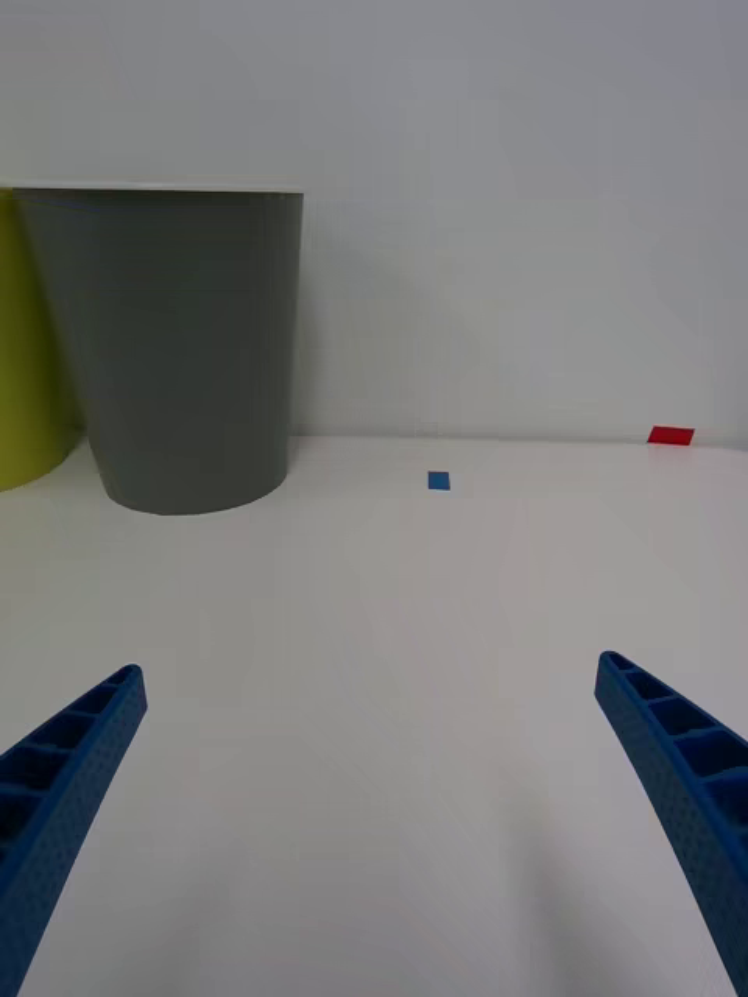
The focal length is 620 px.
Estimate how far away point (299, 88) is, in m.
0.493
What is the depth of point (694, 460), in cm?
60.3
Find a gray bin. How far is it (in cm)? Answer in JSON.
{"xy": [179, 343], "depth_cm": 40.8}
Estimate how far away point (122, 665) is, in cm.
32.2
